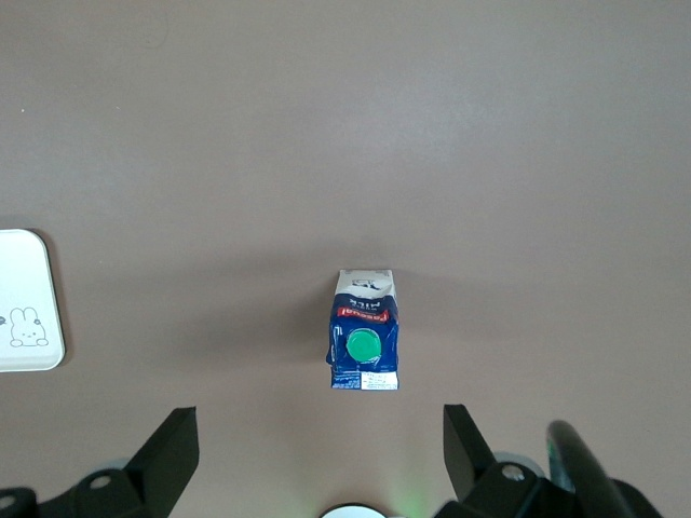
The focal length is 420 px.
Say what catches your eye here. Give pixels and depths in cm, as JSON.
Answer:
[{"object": "milk", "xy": [365, 329], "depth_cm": 42.6}]

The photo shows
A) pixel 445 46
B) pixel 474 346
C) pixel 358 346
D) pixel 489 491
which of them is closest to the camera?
pixel 489 491

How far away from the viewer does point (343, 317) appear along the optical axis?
43.7 cm

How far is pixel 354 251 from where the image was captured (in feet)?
1.990

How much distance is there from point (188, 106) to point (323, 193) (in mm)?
222

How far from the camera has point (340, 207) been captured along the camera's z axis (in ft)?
1.950

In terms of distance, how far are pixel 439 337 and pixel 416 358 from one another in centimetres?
4.9

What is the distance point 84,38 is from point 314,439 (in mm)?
674

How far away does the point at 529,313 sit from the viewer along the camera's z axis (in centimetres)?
61.4

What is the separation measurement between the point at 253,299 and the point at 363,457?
0.313 metres

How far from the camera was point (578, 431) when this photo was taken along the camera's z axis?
64.9 cm

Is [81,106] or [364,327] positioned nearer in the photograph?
[364,327]

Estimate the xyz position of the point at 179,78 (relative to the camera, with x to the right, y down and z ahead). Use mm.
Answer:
(-231, -250, 568)

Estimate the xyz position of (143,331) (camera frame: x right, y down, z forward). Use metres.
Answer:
(-0.318, 0.111, 0.645)

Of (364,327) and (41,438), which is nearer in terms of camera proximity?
(364,327)

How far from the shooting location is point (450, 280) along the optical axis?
0.609 m

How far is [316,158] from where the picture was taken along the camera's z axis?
1.909ft

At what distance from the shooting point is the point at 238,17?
21.62 inches
